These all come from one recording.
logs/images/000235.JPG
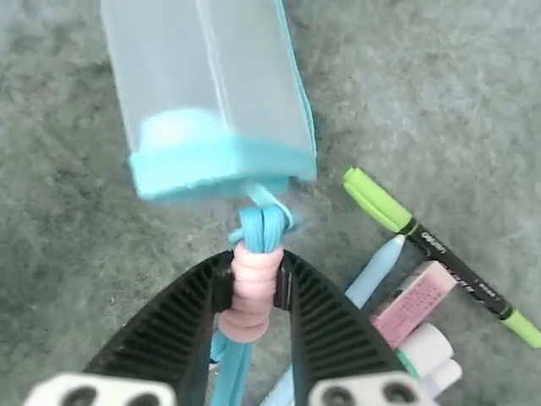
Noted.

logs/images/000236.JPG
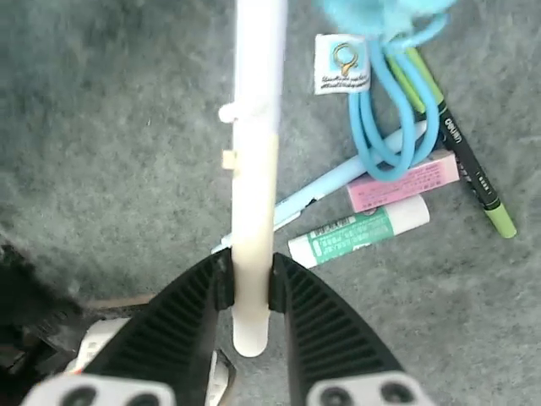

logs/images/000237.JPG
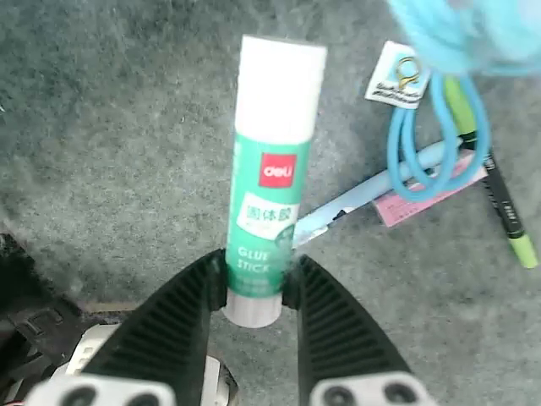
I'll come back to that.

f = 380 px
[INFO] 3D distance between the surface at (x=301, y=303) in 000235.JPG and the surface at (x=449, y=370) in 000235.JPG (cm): 14.6
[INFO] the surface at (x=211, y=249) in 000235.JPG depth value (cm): 21.2
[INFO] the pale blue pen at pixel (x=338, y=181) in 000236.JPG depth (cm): 22.6
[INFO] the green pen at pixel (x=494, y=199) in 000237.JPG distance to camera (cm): 22.7
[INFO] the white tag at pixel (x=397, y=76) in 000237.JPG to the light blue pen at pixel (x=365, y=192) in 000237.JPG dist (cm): 6.6
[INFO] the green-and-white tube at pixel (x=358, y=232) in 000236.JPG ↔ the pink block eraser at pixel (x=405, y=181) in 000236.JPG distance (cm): 4.2
